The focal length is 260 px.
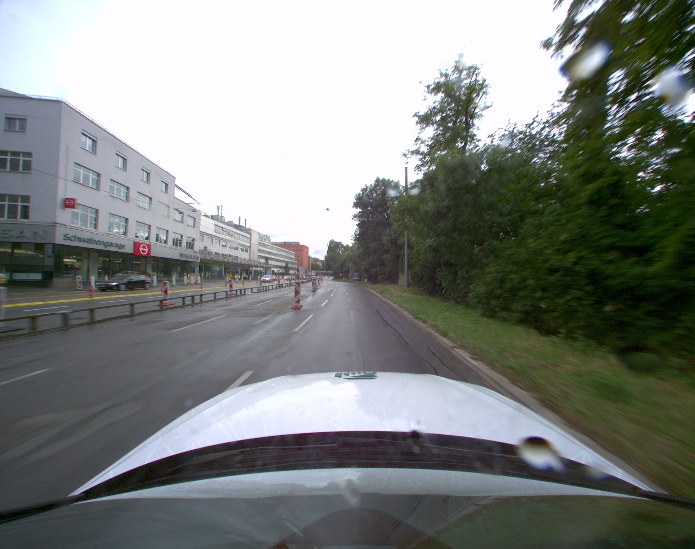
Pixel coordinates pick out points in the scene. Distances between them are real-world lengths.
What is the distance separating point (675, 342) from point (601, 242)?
7.85 feet

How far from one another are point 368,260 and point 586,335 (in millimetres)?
30656

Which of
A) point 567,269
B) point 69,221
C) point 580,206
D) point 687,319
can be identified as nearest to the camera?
point 687,319

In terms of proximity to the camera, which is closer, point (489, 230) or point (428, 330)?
point (428, 330)

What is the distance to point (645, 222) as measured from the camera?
20.4ft

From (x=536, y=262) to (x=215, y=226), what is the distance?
275 ft

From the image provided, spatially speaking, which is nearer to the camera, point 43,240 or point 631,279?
point 631,279

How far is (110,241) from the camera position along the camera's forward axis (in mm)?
29460

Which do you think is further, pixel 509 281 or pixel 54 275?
pixel 54 275

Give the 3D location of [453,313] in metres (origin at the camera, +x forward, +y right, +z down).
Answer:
(8.85, 3.44, 1.37)

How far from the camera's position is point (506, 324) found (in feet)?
23.7

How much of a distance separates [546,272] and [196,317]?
1173cm

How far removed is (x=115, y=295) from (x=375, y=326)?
20.5 m

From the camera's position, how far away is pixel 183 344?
19.5 feet

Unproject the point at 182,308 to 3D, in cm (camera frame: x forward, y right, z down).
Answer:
(1292, -845, 174)

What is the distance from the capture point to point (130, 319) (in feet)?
32.1

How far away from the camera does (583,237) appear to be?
661 centimetres

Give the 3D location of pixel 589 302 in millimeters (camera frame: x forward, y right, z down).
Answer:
(6168, 5615, 691)

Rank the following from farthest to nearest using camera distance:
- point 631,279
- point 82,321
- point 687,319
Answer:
1. point 82,321
2. point 631,279
3. point 687,319

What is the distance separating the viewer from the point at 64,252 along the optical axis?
24.2 metres

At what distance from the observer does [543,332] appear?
706 cm

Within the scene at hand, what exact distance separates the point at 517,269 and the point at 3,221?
39539 millimetres

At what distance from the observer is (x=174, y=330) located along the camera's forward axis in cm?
757
